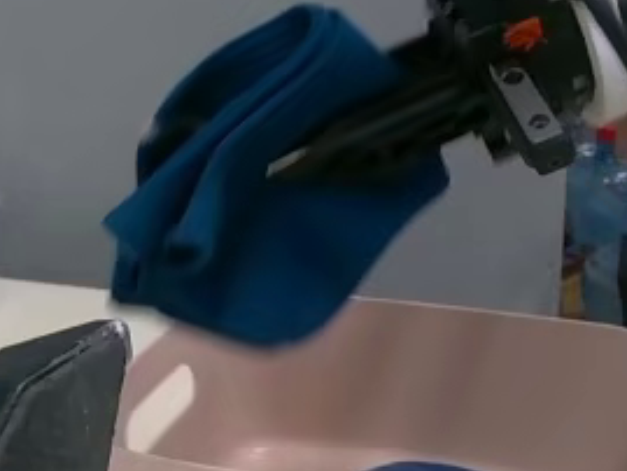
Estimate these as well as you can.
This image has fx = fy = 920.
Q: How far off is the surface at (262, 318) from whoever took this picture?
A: Estimated at 0.328 meters.
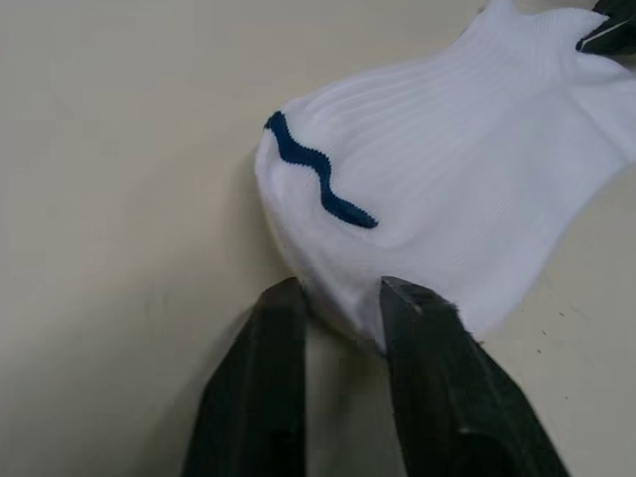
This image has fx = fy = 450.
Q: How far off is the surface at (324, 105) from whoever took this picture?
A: Estimated at 0.130 meters.
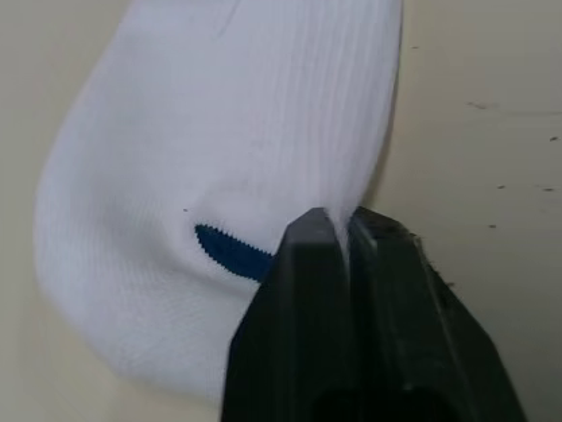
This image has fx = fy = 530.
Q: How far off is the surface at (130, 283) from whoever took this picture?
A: Estimated at 0.105 meters.
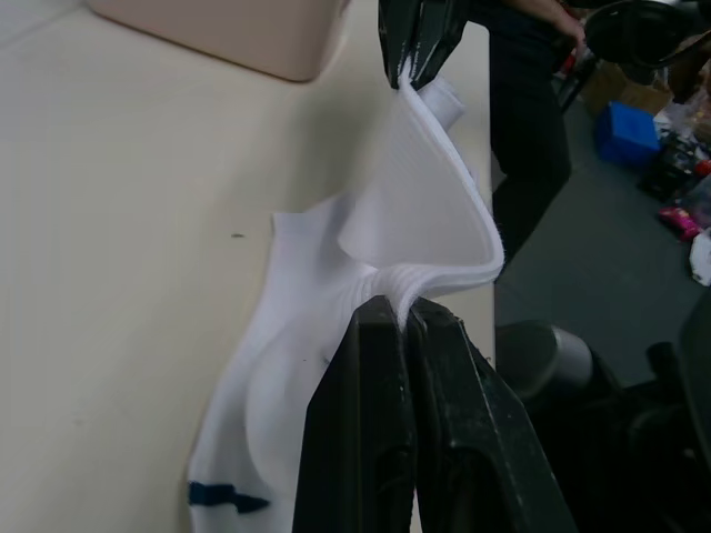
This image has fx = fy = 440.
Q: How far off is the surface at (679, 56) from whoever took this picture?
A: Estimated at 0.277 meters.
